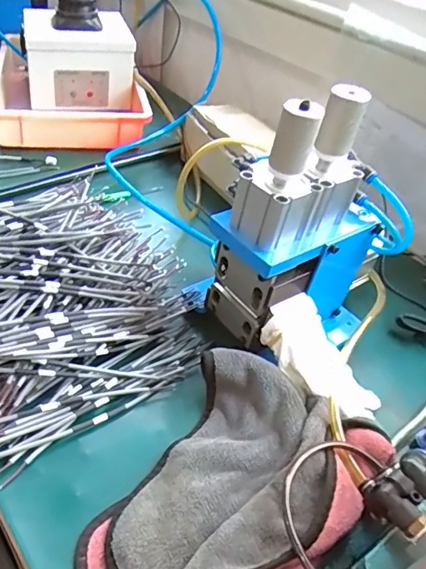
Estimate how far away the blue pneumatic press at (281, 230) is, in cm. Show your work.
Endpoints: (364, 88), (240, 342)
Physical span ≈ 27.3 cm
Span in the image = √((364 - 240)² + (342 - 88)²) = 283 px
Focal length ≈ 490 px
Distance from the camera = focal length × physical span / span in the image = 490 × 27.3 / 283 = 47.3 cm
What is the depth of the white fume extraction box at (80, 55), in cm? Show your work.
Endpoints: (25, 54), (135, 53)
Physical span ≈ 19.6 cm
Span in the image = √((135 - 25)² + (54 - 53)²) = 110 px
Distance from the camera = focal length × physical span / span in the image = 490 × 19.6 / 110 = 87.3 cm
